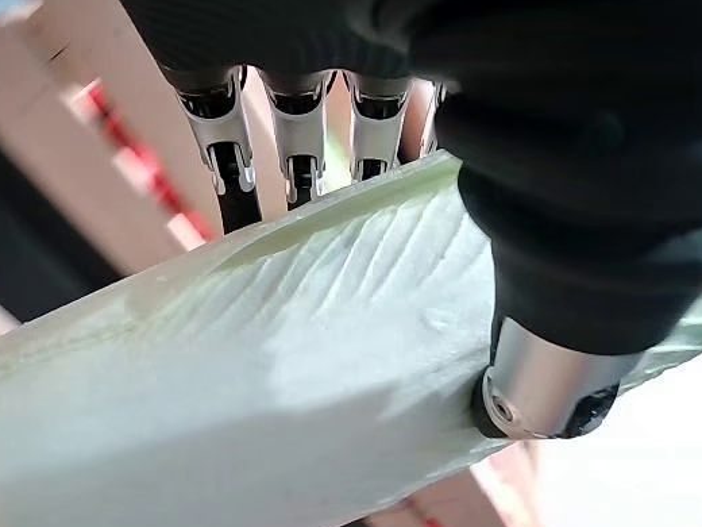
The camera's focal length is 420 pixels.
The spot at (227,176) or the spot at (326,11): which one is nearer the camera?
The spot at (326,11)
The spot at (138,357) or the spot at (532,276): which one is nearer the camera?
The spot at (532,276)
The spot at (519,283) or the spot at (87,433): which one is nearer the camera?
The spot at (519,283)
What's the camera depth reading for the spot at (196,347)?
0.098 meters
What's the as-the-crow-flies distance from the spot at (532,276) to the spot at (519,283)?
0.004 meters
